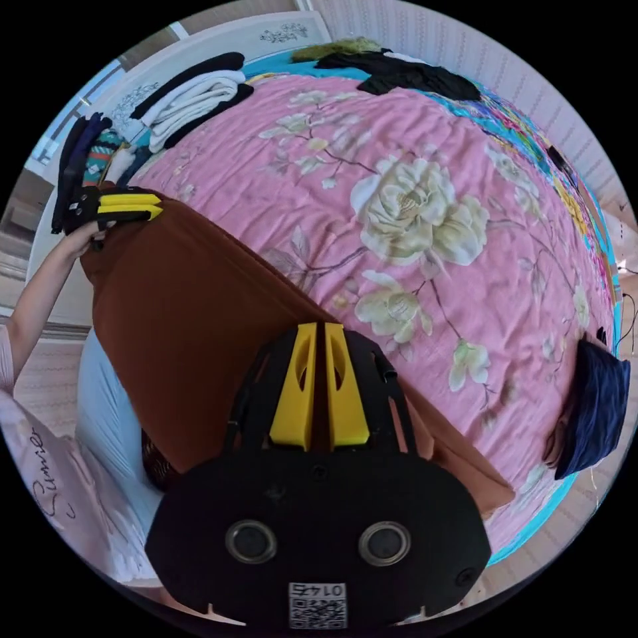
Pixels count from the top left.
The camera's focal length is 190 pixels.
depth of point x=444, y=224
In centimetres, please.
19.1 cm.

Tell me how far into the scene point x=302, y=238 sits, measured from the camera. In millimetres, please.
212 mm.

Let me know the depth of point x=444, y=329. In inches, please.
6.8 in.

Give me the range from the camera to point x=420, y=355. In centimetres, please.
17.5 cm.

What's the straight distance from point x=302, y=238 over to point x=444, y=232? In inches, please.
7.2 in.

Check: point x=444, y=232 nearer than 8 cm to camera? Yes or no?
No.

